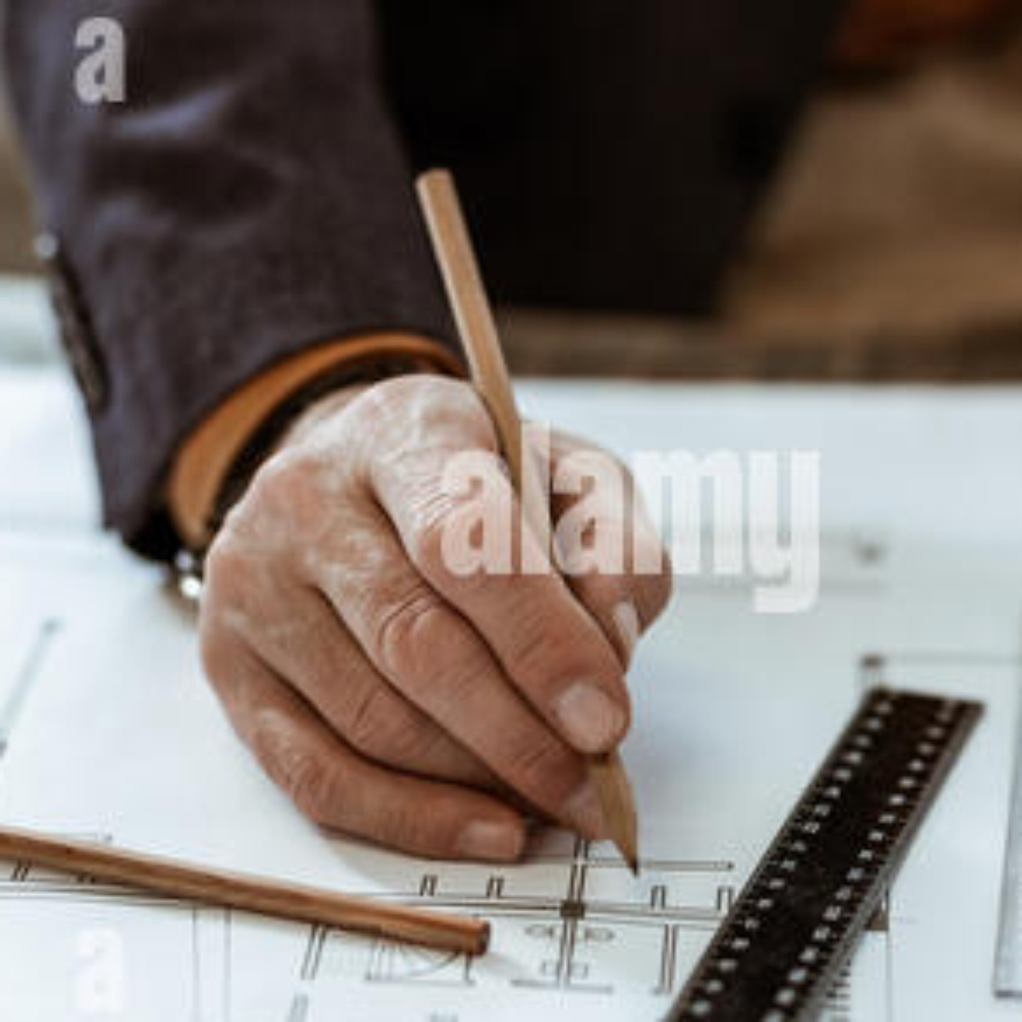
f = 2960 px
Looking at the surface at column 397, row 750 and the surface at column 61, row 467, the one further back is the surface at column 61, row 467.
Looking at the surface at column 113, row 400 and the wooden pencil seen at column 509, row 442, the one further back is the surface at column 113, row 400.
Judging by eye, the surface at column 509, row 701 is 65.7 centimetres from the camera.
As the crow flies, the surface at column 61, row 467 to the wooden pencil seen at column 509, row 442 is 24.3 centimetres.
The surface at column 397, row 750 and the surface at column 509, row 701 are 3.4 centimetres apart.
